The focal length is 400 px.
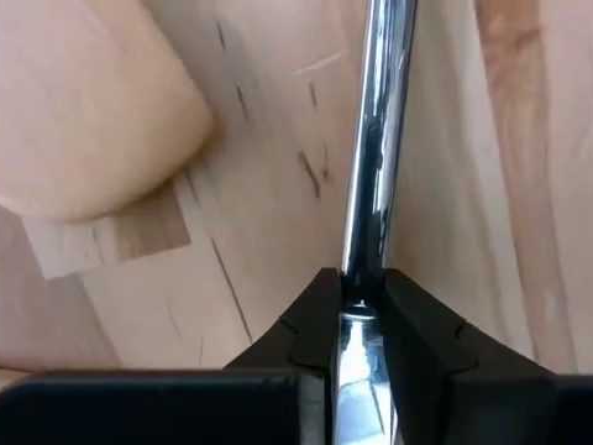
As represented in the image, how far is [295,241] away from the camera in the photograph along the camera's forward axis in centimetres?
12.3

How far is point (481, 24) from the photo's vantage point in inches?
4.34

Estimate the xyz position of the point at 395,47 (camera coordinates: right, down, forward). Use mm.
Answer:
(26, -45, 102)

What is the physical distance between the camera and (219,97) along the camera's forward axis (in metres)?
0.119

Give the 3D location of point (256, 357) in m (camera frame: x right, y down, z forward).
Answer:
(-0.006, 0.021, 0.063)

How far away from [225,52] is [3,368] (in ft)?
0.404

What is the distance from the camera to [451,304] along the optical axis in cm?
12.2

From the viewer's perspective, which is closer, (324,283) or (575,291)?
(324,283)

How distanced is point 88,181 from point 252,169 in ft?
0.147

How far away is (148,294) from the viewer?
127mm

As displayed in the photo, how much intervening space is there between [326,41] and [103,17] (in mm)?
60

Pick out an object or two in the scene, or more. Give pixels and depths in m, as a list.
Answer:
- slim metal utensil [377, 148]: 0.103 m

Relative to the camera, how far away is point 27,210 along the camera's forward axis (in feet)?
0.378

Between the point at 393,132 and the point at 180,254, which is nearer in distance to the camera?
the point at 393,132

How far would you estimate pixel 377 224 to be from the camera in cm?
10.3

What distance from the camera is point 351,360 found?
4.17 inches

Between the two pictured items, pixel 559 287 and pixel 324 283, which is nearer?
pixel 324 283

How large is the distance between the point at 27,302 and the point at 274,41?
11.1 centimetres
